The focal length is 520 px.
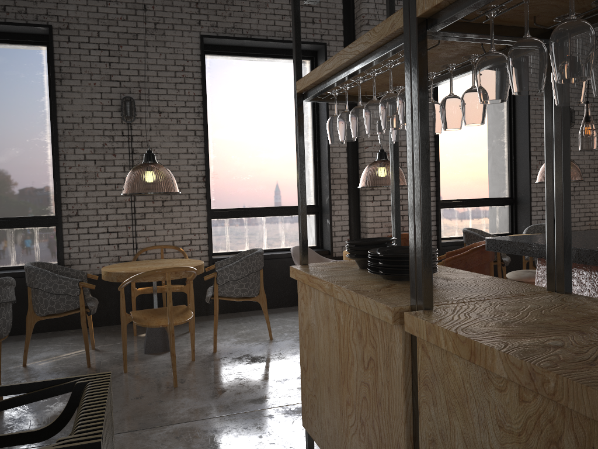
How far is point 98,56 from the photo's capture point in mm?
5837

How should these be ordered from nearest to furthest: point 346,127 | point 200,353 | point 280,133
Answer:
point 346,127 < point 200,353 < point 280,133

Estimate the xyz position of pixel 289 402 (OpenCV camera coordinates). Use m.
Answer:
(-0.06, 1.30, 3.56)

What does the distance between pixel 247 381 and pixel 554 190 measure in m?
2.85

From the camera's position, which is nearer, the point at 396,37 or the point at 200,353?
the point at 396,37

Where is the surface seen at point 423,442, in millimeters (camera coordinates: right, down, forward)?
(394, 726, 1644)

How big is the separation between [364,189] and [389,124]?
4.59m

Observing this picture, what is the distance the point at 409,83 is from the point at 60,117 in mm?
5070

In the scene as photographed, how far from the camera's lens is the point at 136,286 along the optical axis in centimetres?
599

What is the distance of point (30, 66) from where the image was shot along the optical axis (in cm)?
589

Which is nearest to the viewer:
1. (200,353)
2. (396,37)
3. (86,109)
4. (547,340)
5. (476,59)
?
(547,340)

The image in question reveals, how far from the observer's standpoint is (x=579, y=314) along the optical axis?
1553 millimetres

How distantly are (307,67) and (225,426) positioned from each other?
4984 millimetres

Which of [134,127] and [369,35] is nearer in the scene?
[369,35]

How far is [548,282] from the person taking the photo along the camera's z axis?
6.30ft

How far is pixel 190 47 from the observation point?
6149 mm

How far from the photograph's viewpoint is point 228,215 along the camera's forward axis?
656 cm

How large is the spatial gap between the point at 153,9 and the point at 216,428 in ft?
15.7

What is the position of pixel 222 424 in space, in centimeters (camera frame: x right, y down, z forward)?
(-48, 132, 326)

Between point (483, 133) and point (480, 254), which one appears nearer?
point (480, 254)

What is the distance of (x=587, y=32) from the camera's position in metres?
1.20

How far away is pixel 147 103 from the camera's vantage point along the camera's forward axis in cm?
601

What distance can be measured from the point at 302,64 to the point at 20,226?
3994 millimetres
